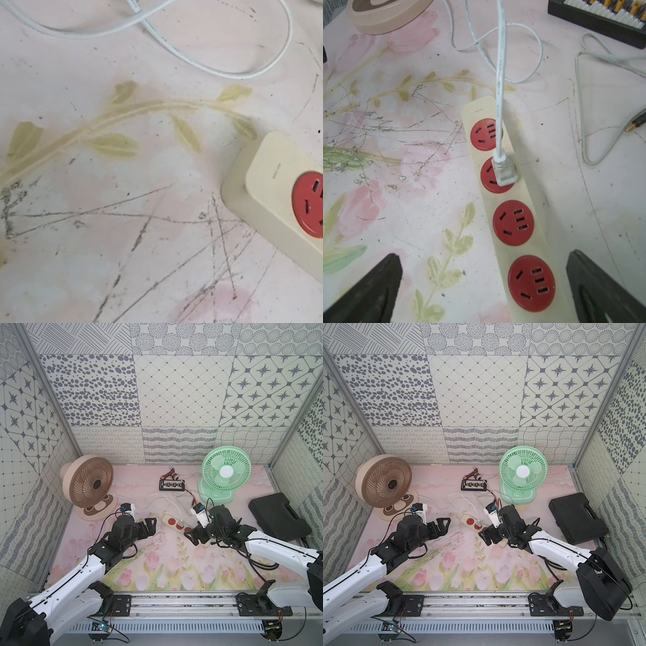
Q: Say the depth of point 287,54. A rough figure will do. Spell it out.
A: Twelve inches.
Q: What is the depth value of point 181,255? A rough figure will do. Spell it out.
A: Ten inches.
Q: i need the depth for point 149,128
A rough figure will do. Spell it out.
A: Ten inches.
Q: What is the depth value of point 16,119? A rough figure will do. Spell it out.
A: Nine inches.
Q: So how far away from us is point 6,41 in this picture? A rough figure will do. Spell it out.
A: Nine inches.
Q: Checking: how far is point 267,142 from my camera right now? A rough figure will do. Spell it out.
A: Ten inches.
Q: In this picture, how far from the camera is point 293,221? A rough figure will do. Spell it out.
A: Nine inches.
